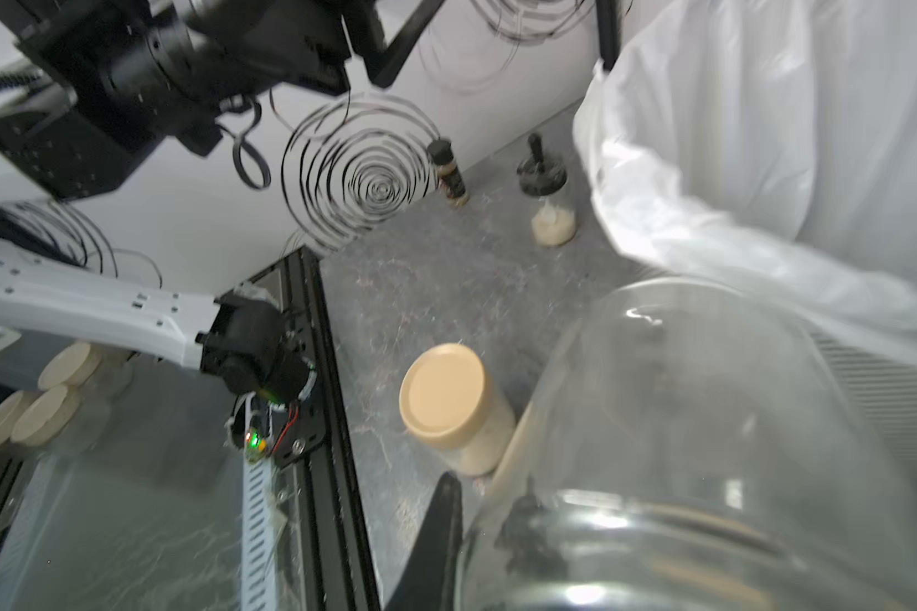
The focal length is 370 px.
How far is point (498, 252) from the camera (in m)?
0.56
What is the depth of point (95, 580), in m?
0.44
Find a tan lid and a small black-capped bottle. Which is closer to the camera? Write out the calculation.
Tan lid: pixel (444, 397), depth ≈ 31.8 cm
Small black-capped bottle: pixel (451, 183), depth ≈ 62.8 cm
Depths: 31.8 < 62.8
Answer: tan lid
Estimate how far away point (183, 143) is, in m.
0.26
